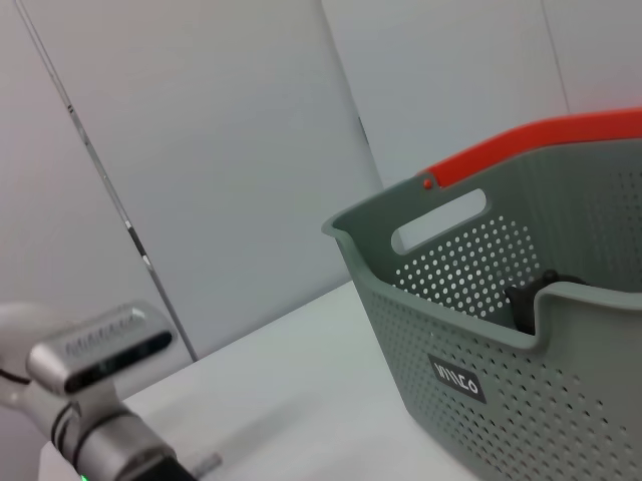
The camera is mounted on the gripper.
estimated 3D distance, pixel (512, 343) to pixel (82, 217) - 67.1 centimeters
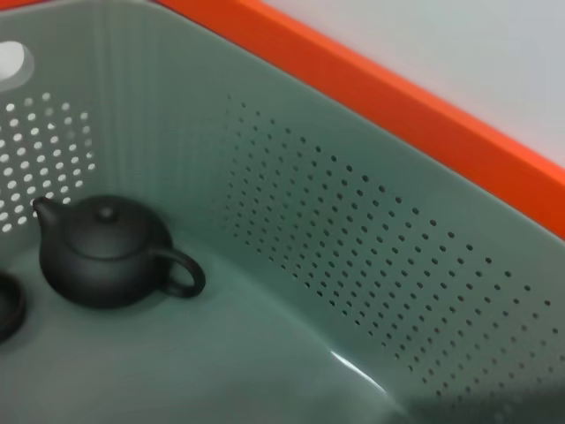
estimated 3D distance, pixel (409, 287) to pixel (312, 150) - 9.4 centimeters
